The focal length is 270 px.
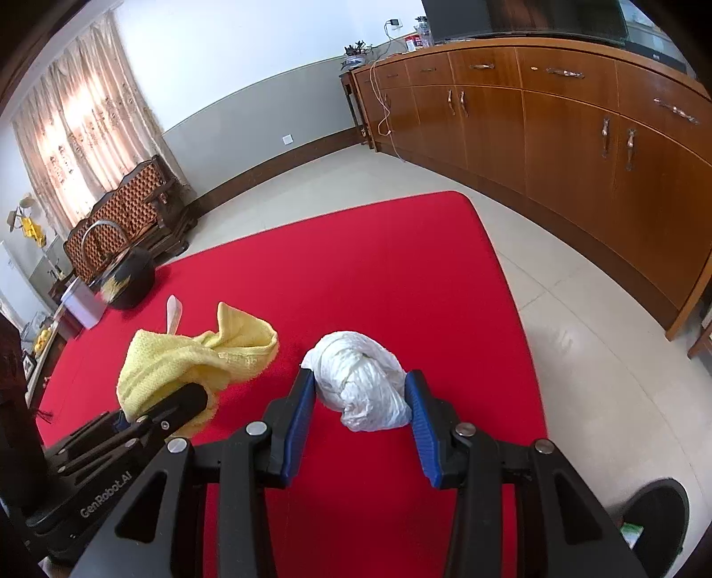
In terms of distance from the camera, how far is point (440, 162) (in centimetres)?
133.1

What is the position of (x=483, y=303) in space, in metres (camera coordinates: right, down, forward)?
(0.099, -0.002, 0.202)

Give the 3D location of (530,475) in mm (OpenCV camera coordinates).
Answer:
(49, 49, 56)

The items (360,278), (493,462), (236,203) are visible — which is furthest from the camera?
(236,203)

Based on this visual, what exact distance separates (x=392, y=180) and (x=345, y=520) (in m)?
1.688

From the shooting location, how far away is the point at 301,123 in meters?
2.090

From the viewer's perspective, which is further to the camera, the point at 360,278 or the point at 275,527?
the point at 360,278

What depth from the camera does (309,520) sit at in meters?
0.125

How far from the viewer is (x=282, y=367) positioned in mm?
214

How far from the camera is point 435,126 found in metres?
1.162

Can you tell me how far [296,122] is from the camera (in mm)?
2062

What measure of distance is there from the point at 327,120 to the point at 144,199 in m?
1.758

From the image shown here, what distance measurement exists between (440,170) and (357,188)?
519 mm

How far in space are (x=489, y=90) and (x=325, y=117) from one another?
6.173 ft

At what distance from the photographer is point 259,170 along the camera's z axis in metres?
2.236

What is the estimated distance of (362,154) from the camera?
2088 millimetres

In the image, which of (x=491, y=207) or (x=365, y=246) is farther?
(x=491, y=207)

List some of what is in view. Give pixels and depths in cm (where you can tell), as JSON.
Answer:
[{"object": "crumpled white wad", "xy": [363, 383], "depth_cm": 10.2}, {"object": "long wooden sideboard", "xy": [556, 116], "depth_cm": 52.8}, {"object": "carved bench", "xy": [129, 222]}]
